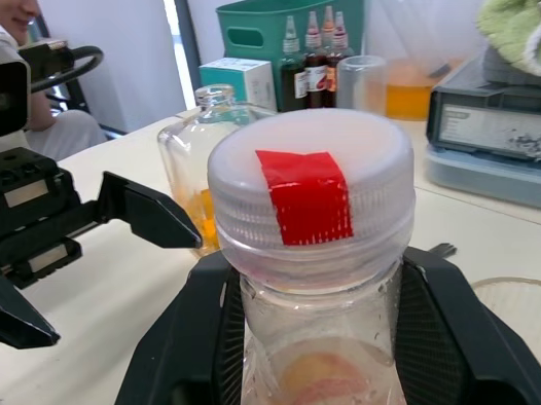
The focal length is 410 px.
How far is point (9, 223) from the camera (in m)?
0.174
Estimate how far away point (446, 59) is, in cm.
50.7
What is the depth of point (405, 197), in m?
0.067
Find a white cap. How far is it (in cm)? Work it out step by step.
Pixel: (370, 150)
Endpoints: (214, 205), (413, 194)
Span in the image = √((413 - 214)² + (205 - 194)²) = 199 px
Real span ≈ 3.4 cm
Depth = focal length × real span / span in the image = 410 × 3.4 / 199 = 7.0 cm
